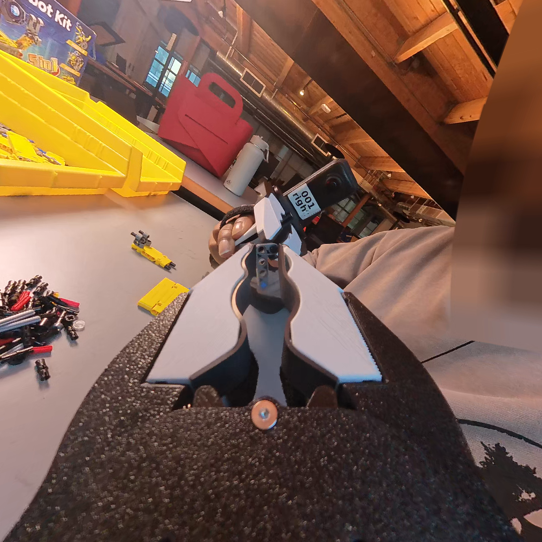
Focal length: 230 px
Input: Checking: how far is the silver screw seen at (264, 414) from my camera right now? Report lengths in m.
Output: 0.052 m
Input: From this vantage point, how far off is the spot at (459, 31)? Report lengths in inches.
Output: 101.4 in
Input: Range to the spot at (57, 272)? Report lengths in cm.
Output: 23.4 cm
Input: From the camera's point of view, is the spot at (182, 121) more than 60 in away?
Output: No
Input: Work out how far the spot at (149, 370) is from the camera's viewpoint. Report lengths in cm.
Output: 6.5 cm
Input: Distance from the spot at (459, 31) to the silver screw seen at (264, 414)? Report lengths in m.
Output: 4.298 m
